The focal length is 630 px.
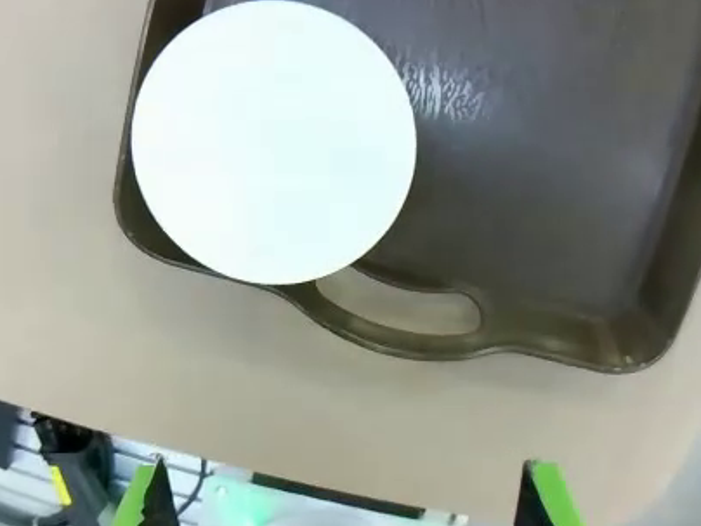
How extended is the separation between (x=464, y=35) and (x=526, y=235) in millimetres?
103

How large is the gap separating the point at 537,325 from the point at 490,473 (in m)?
0.102

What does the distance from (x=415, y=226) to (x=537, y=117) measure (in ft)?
0.263

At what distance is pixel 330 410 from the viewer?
340 mm

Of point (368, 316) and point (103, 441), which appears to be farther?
point (103, 441)

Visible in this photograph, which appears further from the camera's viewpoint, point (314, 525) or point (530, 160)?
point (314, 525)

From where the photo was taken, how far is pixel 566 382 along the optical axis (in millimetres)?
335

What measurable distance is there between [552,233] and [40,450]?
0.437 metres

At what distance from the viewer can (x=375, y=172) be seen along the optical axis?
207 mm

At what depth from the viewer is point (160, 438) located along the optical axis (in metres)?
0.348

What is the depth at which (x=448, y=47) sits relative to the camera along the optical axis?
28.1 cm

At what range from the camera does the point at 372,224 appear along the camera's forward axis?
0.697ft

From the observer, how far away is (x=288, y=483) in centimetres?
52.6

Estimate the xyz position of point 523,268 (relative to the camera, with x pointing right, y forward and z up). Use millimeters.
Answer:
(88, 313, -2)

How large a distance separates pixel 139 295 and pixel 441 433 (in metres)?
0.183

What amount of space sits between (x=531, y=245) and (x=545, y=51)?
97 millimetres

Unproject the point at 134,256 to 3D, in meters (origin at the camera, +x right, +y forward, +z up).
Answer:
(-0.112, 0.315, 0.004)

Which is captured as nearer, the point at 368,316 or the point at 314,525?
the point at 368,316

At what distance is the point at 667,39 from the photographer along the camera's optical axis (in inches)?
10.87

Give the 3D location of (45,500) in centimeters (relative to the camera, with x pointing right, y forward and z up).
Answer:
(-30.0, 53.9, -23.1)

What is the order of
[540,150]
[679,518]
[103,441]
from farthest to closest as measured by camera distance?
[679,518]
[103,441]
[540,150]

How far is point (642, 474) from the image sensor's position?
0.354m

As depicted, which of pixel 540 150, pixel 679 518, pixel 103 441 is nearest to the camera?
pixel 540 150
